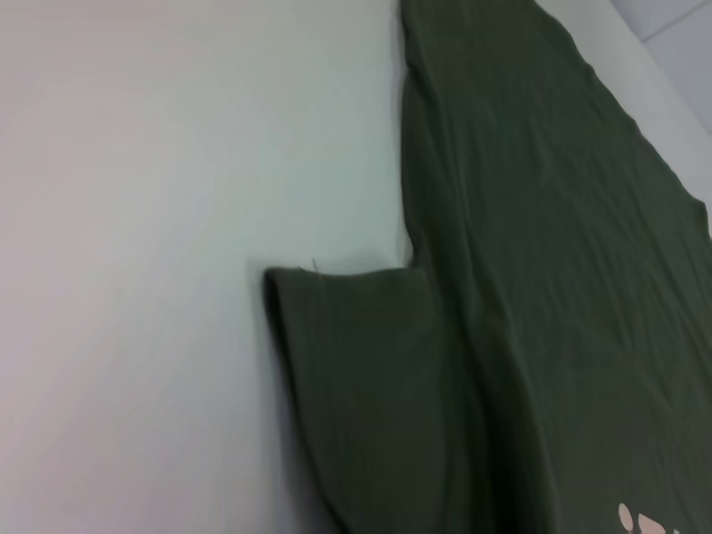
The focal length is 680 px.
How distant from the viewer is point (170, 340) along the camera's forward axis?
0.18m

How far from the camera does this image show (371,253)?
0.897 feet

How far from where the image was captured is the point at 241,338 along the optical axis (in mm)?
204

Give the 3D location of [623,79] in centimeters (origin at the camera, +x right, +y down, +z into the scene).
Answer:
(31.3, -21.9, 77.9)

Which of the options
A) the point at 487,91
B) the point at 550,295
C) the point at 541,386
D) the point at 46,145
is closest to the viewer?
the point at 46,145

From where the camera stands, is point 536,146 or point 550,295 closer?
point 550,295

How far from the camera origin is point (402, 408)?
246 mm

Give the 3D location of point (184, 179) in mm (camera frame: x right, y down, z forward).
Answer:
(-52, -29, 214)

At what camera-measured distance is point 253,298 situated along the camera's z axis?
21.5 cm

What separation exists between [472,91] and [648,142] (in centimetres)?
38.9

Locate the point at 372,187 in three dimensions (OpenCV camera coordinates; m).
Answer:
(0.010, -0.037, 0.295)

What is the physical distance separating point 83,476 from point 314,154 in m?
0.16

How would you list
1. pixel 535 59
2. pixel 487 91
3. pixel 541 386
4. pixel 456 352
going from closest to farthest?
pixel 456 352
pixel 541 386
pixel 487 91
pixel 535 59

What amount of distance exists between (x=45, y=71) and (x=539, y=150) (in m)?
0.36

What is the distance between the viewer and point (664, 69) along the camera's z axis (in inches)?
39.48

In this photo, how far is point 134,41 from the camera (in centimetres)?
22.4

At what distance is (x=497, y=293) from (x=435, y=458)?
0.10 m

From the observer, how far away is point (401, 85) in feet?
1.18

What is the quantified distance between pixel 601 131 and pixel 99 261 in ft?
1.76

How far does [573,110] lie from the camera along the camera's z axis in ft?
1.89

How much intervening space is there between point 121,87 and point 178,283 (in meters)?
0.07

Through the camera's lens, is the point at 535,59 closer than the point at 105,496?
No

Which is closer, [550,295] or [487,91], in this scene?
[550,295]
